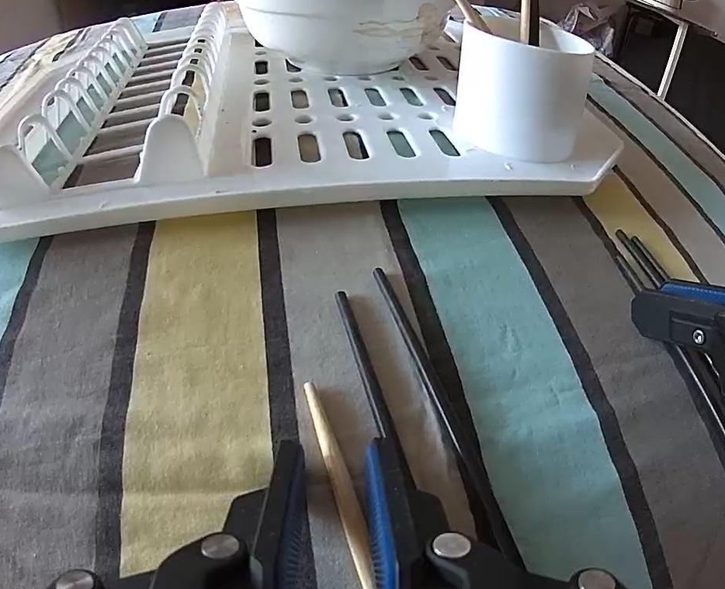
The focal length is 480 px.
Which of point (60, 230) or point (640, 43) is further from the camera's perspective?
point (640, 43)

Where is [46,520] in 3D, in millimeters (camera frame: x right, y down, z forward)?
(-88, 62, 101)

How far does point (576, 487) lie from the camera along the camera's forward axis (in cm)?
12.3

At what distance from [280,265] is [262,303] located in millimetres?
19

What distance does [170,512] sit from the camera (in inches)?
4.31

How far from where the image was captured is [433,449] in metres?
0.129

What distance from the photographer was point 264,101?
0.266 metres

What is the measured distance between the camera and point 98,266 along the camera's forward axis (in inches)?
6.65

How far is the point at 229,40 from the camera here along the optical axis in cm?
33.8

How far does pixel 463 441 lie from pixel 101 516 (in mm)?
104

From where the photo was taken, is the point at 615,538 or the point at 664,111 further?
the point at 664,111

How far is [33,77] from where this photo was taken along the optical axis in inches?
11.94

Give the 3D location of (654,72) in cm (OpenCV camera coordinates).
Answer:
(95.4, -73.5, 121.9)

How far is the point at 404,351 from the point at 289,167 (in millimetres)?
103

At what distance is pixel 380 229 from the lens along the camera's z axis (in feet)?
0.630

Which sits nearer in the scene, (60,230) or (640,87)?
(60,230)

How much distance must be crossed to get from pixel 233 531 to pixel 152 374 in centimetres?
7.4

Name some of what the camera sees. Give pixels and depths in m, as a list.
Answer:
- wooden chopstick [320,418]: 0.131 m
- white bowl [339,23]: 0.239 m
